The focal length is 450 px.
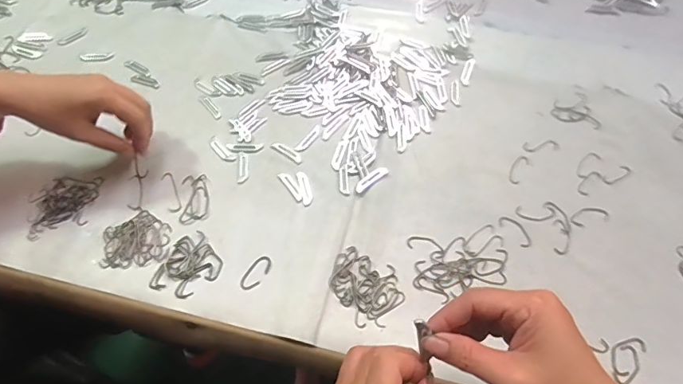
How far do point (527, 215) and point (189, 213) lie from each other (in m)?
0.355

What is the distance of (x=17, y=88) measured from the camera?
0.405 meters

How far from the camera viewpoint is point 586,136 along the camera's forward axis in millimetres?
513

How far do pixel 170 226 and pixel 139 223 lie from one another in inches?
1.38

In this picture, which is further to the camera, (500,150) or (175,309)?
(500,150)

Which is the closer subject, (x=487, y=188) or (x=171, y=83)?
(x=487, y=188)

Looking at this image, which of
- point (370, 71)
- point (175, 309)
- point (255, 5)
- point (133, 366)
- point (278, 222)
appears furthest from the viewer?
point (133, 366)

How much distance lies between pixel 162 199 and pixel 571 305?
0.427 meters

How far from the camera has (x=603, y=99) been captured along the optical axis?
53.6 cm

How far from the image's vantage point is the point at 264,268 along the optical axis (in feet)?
1.474

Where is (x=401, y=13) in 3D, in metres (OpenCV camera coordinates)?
(0.081, -0.241, 0.616)

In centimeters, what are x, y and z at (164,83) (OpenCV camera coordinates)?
(-21.9, -13.5, 56.3)

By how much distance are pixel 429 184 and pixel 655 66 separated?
332mm

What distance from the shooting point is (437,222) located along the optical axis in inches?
18.46

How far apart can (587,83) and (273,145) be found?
0.384 metres

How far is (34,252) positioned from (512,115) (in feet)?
1.777

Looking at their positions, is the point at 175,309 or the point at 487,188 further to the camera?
the point at 487,188

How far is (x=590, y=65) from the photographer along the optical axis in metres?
0.562

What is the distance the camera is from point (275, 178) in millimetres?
495

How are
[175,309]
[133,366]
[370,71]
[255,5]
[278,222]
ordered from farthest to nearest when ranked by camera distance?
[133,366] > [255,5] > [370,71] > [278,222] > [175,309]

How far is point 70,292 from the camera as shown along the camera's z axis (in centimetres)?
43.6

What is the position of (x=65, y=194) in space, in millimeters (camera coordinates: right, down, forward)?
(-300, 3, 491)

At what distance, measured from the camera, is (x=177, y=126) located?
525mm
